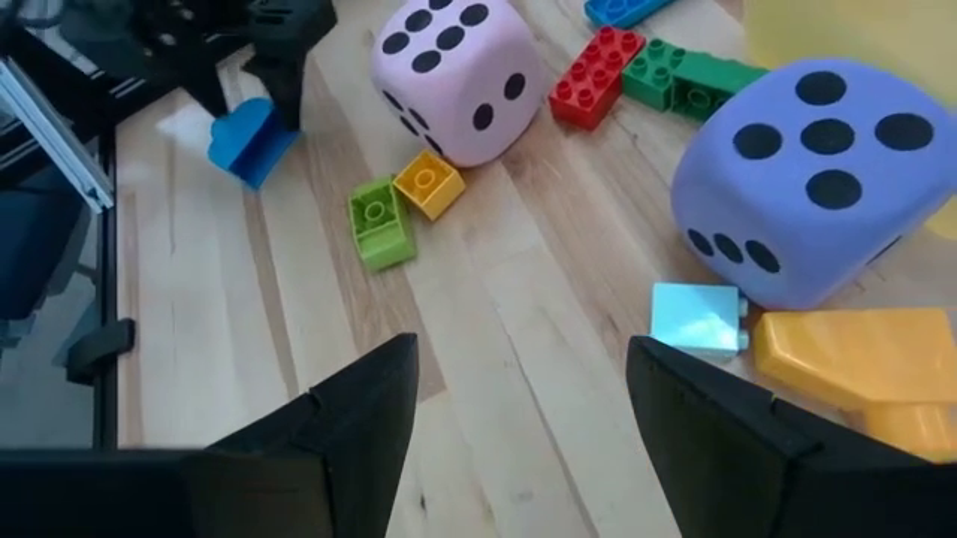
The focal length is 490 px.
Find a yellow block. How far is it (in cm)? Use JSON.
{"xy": [429, 184], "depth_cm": 30.3}
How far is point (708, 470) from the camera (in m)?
0.075
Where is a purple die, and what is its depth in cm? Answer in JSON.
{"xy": [815, 174], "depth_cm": 17.8}
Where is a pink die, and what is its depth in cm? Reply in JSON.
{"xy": [456, 65], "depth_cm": 26.1}
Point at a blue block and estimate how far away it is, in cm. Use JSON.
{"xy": [250, 142], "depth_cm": 36.5}
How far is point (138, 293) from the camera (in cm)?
37.9
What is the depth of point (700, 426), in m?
0.077
